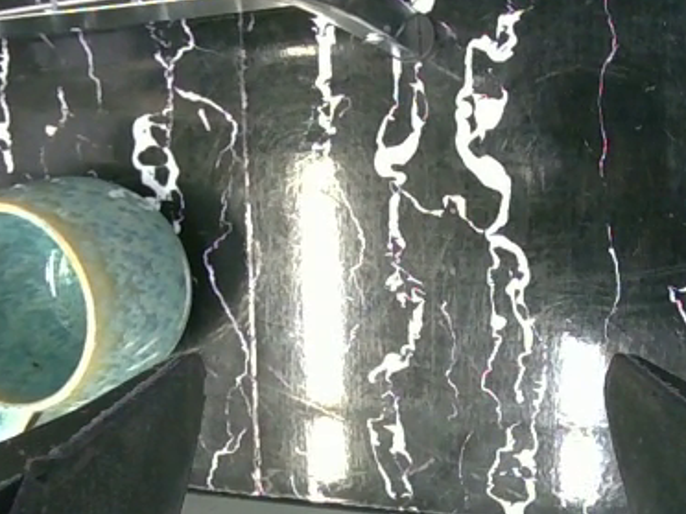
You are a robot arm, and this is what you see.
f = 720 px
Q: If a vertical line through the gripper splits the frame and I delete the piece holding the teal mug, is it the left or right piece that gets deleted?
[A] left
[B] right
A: [A]
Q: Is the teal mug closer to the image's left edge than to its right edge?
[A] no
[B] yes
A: [B]
